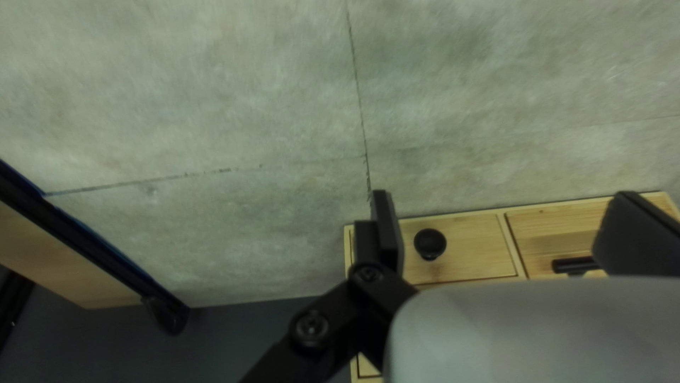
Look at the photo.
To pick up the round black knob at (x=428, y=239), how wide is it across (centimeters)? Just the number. 2.9
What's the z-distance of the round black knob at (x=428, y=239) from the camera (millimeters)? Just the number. 357
